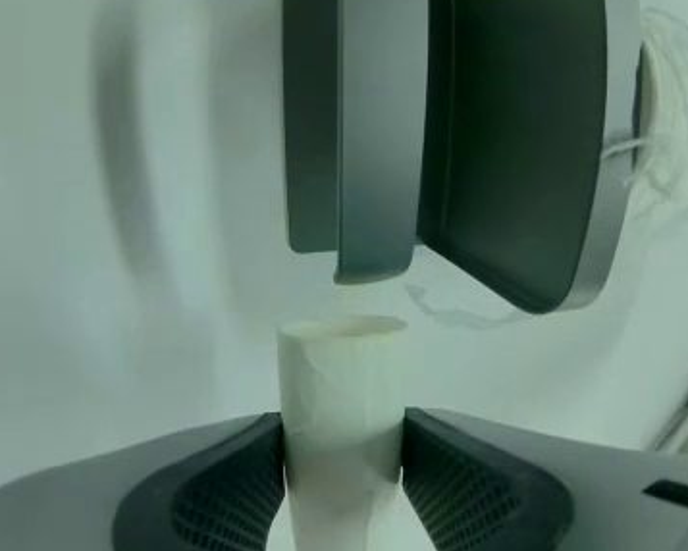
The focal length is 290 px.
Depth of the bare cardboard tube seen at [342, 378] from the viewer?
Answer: It's 2.9 in away.
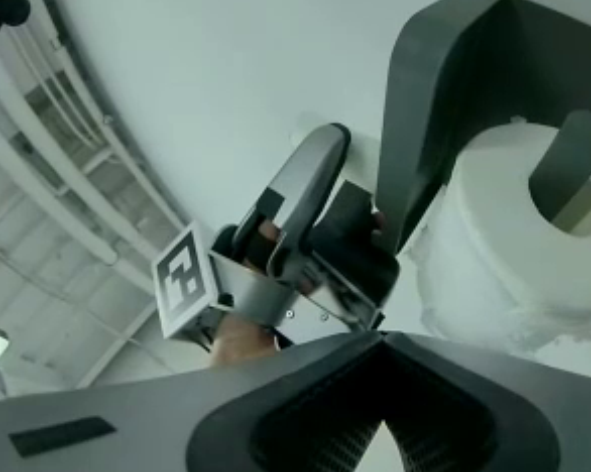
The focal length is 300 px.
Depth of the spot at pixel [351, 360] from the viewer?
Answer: It's 3.6 in away.
